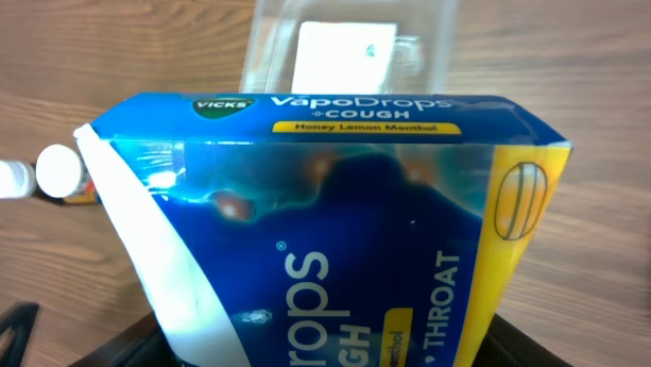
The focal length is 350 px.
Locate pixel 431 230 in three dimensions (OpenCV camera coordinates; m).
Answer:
(0.016, 0.007, 0.053)

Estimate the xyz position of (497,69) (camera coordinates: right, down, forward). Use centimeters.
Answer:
(14.8, -9.8, 29.7)

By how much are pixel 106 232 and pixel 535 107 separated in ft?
1.478

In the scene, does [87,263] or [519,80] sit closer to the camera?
[519,80]

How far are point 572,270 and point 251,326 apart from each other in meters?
0.314

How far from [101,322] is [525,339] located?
451mm

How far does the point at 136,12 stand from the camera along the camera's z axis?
377 millimetres

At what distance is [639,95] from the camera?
274mm

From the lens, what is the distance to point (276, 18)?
1.120ft

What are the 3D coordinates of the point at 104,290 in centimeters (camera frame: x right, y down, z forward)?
(-25.0, 12.1, 38.3)

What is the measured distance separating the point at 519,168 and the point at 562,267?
0.298 m

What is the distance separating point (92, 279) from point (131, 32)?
0.927ft

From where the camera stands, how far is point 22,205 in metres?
0.411

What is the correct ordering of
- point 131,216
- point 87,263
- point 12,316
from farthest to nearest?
point 87,263, point 12,316, point 131,216

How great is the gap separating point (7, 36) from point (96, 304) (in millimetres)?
347

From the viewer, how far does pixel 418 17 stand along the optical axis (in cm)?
31.2

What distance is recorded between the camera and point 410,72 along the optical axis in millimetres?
313

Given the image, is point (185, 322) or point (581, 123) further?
point (581, 123)

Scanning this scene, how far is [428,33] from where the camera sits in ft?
1.017

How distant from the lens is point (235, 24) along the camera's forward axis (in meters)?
0.351

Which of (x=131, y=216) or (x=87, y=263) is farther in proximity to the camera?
(x=87, y=263)

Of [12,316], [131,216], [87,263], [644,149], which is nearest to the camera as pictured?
[131,216]

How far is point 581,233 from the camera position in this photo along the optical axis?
28.2 cm
